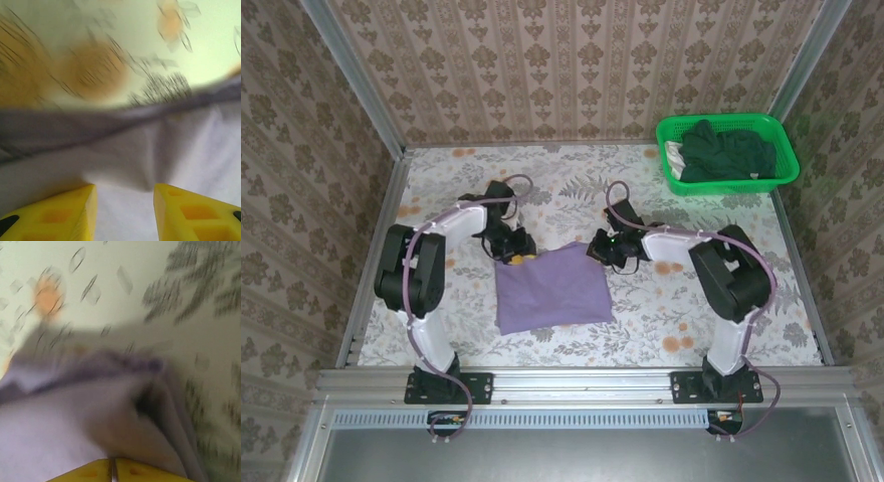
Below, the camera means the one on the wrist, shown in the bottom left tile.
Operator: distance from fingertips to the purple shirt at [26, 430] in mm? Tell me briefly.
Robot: roughly 56mm
